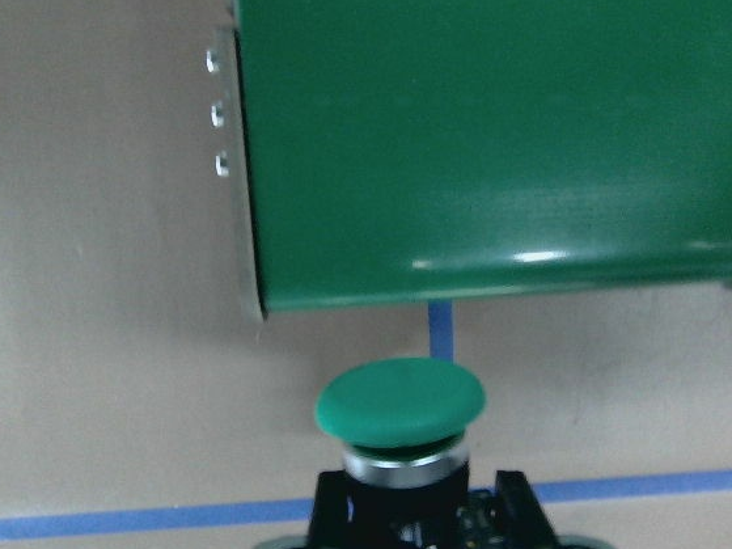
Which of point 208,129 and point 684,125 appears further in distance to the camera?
point 208,129

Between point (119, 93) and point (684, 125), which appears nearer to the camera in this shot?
point (684, 125)

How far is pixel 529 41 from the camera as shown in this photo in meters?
0.167

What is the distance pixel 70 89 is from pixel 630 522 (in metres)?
0.297

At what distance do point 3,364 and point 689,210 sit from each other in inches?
10.17

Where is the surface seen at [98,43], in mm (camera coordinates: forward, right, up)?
(231, -100, 87)

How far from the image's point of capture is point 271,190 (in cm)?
17.1

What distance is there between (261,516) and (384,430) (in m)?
0.145

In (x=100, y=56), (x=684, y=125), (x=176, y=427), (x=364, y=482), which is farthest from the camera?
(x=176, y=427)

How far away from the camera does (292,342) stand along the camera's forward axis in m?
0.248

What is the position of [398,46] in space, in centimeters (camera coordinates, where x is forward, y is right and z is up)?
(16.6, 0.9, 6.2)

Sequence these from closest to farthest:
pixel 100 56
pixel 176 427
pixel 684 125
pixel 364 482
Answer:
pixel 364 482 → pixel 684 125 → pixel 100 56 → pixel 176 427

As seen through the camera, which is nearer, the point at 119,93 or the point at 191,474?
the point at 119,93

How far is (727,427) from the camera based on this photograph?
0.867ft

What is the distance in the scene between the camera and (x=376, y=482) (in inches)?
5.68

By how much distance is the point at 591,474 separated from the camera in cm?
26.3

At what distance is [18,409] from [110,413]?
0.120 feet

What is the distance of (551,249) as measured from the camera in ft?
0.579

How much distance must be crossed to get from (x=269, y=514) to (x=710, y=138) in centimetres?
22.0

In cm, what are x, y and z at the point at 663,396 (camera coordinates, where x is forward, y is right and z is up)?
(25.9, 12.9, -5.3)

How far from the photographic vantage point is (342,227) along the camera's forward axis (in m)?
0.173

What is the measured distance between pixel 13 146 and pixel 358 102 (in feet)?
0.487

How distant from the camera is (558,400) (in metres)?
0.255
